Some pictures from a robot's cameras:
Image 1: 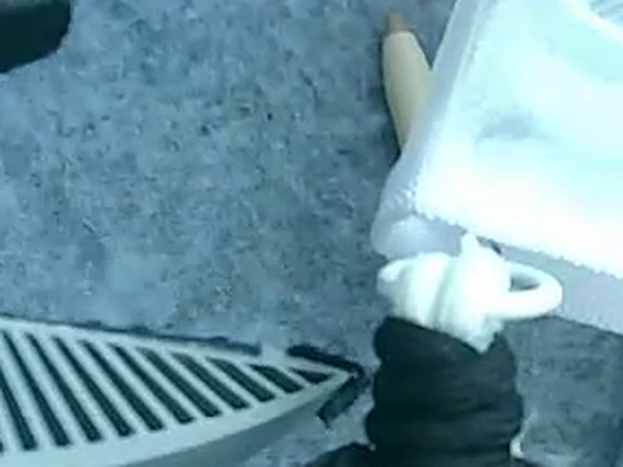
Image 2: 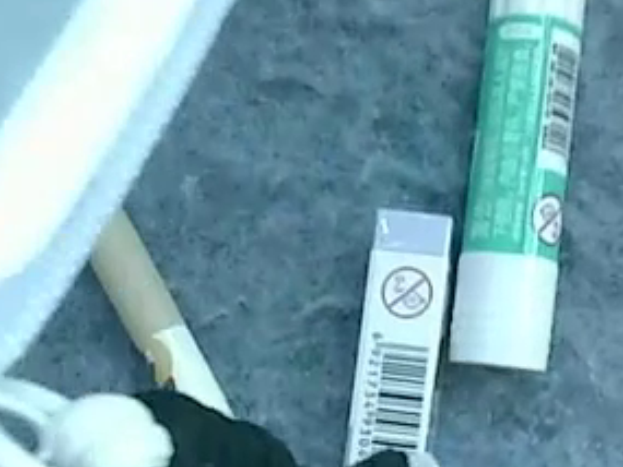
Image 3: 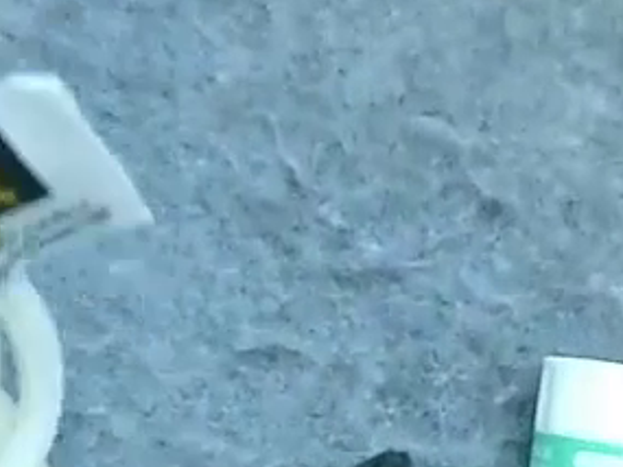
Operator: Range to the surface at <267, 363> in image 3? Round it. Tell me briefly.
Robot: Roughly 18 cm from the viewpoint.
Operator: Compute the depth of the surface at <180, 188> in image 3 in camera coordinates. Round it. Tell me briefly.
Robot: The camera is 19 cm from the surface at <180, 188> in image 3.
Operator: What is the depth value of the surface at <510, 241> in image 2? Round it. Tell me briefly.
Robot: Roughly 19 cm.
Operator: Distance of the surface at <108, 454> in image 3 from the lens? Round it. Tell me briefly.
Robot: Somewhere near 18 cm.
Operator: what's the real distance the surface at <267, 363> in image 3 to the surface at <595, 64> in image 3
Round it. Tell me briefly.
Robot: Somewhere around 8 cm.
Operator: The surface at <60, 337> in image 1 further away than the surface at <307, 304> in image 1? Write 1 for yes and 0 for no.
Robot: 0
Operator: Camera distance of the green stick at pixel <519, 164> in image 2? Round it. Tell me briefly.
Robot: Depth: 19 cm.
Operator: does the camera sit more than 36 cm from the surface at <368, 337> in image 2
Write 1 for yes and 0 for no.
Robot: 0
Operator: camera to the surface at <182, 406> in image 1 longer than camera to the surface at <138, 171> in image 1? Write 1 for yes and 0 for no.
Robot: 0
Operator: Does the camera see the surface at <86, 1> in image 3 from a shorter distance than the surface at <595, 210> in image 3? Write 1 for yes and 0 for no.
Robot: 0
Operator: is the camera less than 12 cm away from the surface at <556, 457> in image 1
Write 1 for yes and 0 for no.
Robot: 0
